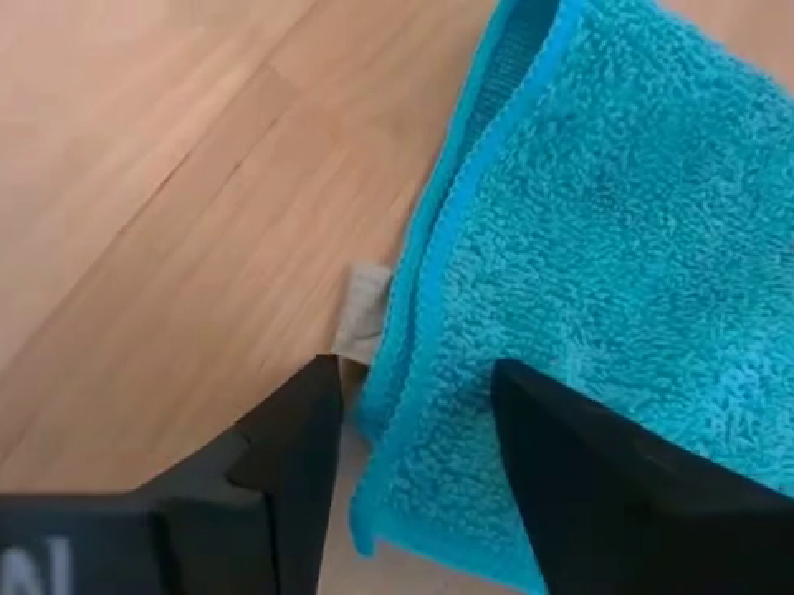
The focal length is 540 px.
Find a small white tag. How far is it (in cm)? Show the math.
Location: (364, 314)
Endpoints: (352, 360), (371, 264)
Size in pixels = √((371 − 352)² + (360 − 264)²) = 98 px
Real size ≈ 1.9 cm
Depth = focal length × real size ÷ size in pixels = 540 × 1.9 ÷ 98 = 10.5 cm
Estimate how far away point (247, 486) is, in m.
0.060
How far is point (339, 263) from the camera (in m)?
0.104
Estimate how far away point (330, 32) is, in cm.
10.8
